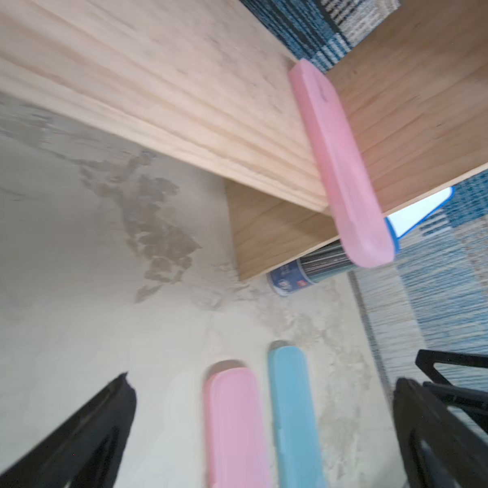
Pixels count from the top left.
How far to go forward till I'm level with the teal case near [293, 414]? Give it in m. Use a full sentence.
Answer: Looking down the gripper's axis, the fingertips are behind the teal case near [293, 414] by 0.178 meters.
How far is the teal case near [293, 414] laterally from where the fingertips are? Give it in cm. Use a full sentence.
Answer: The left-right offset of the teal case near [293, 414] with respect to the end effector is 3.8 centimeters to the right.
